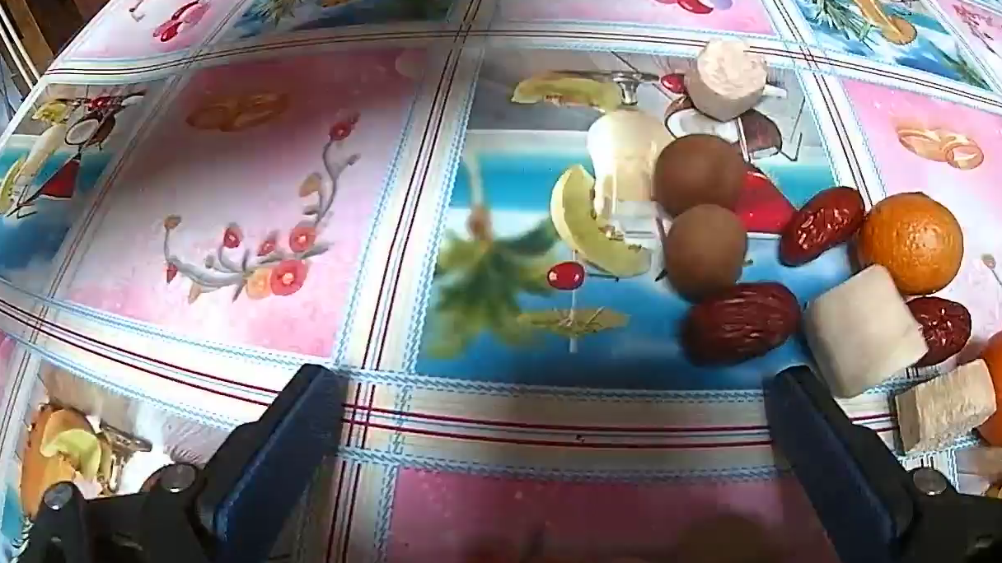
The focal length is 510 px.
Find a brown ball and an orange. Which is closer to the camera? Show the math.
Brown ball: pixel (698, 168), depth ≈ 12.6 cm
Orange: pixel (909, 234), depth ≈ 10.4 cm
Compare the depths: 10.4 < 12.6
Closer: orange
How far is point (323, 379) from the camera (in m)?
0.098
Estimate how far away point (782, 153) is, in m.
0.152
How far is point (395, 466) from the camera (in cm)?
9.8
